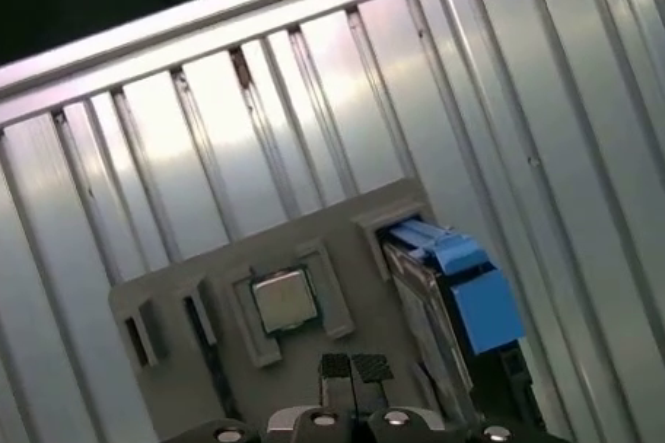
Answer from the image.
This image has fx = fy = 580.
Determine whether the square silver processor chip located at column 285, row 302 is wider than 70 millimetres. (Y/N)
N
